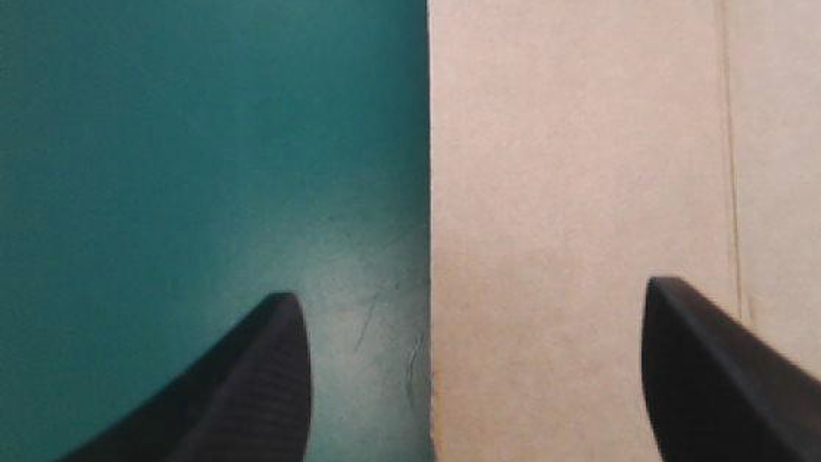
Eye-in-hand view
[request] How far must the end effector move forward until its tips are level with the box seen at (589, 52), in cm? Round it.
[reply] Looks like 16 centimeters.
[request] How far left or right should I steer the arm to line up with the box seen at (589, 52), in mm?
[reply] It comes to 45 millimeters right.
